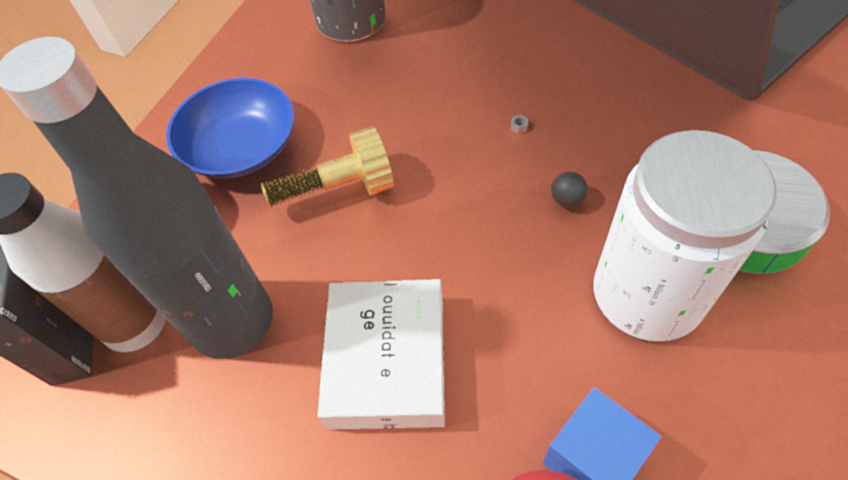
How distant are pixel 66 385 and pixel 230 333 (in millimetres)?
124

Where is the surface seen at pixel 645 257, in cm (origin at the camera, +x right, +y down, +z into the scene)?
(11.8, 0.9, 33.8)

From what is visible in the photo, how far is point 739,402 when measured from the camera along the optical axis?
0.386 m

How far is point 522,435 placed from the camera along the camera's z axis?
38.4 cm

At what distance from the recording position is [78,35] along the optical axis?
6.539 feet

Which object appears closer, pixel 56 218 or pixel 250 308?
pixel 56 218

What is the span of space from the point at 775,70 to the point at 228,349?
47.1 centimetres

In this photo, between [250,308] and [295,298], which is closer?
[250,308]

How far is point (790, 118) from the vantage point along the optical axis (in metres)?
0.500

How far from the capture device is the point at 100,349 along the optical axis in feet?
1.422

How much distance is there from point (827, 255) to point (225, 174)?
431 mm

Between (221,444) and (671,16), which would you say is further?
(671,16)

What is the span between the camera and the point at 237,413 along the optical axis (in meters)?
0.403

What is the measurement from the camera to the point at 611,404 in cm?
34.8

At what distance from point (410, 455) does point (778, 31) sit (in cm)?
46.0

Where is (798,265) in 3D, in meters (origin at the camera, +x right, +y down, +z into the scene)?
(0.255, 0.017, 0.432)

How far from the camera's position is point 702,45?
0.489 meters

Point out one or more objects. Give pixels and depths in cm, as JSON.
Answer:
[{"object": "bolt", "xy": [339, 171], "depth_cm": 46.2}, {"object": "jar", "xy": [682, 232], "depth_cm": 30.9}]
